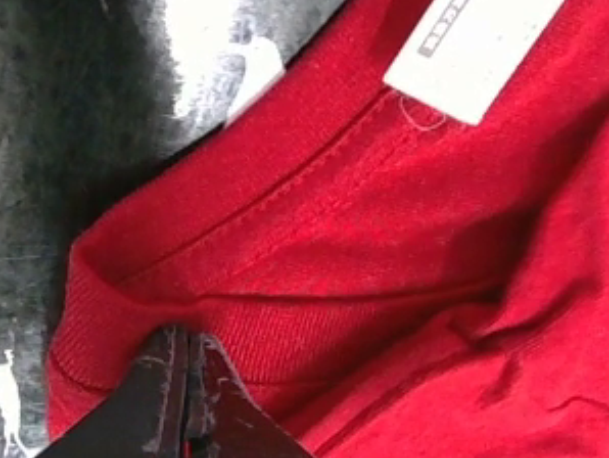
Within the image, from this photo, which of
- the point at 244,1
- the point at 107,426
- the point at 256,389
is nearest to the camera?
the point at 107,426

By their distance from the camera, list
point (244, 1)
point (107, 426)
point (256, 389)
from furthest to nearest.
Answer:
point (256, 389)
point (244, 1)
point (107, 426)

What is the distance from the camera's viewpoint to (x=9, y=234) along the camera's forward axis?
0.426ft

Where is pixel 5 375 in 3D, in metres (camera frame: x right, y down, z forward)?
(-0.056, 0.027, 0.142)

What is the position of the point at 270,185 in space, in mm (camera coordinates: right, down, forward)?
(-6, -7, 138)

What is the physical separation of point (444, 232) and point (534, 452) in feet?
0.210

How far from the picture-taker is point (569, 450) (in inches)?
7.38

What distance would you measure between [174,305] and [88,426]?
0.163ft

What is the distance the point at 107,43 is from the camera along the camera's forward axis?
0.121 meters

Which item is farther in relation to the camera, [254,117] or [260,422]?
[254,117]

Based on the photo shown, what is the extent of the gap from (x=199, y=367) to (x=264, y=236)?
0.096ft

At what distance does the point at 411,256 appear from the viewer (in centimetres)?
15.5

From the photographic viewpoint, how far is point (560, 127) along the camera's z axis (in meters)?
0.150

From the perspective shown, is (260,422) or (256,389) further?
(256,389)

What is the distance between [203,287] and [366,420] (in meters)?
0.045

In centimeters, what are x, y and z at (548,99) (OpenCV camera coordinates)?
(4.2, -2.3, 14.7)

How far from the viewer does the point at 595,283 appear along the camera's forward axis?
164 mm

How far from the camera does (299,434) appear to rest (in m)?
0.161

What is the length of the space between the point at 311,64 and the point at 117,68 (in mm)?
32

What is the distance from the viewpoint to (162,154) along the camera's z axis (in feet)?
0.433

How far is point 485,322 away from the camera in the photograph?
0.529 ft

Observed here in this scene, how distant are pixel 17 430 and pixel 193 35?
0.083m

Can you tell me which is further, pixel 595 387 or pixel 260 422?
pixel 595 387
